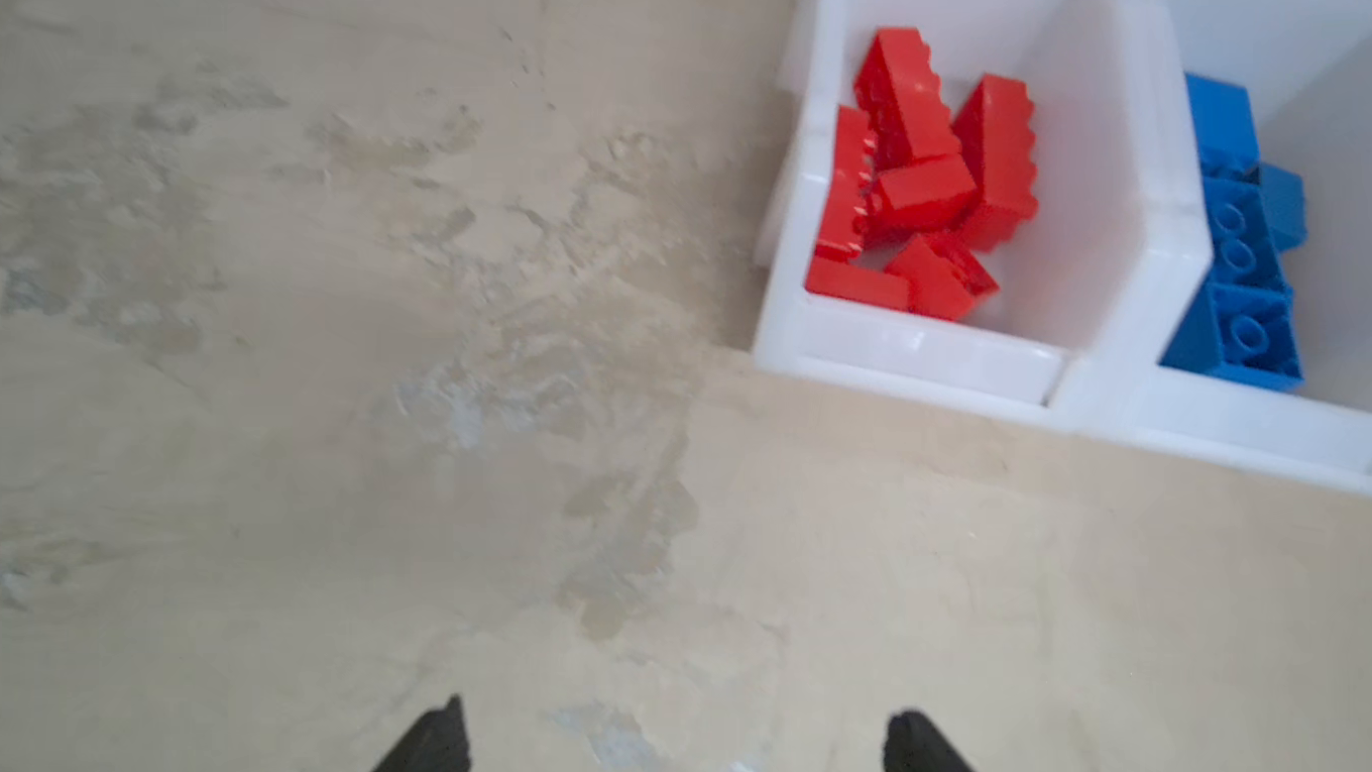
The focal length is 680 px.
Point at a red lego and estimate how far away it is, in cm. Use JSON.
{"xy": [950, 283], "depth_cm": 24.5}
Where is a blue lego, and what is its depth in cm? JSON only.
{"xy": [1220, 102], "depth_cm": 30.0}
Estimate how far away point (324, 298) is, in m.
0.257
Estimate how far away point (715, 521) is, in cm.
24.4
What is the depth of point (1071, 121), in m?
0.260
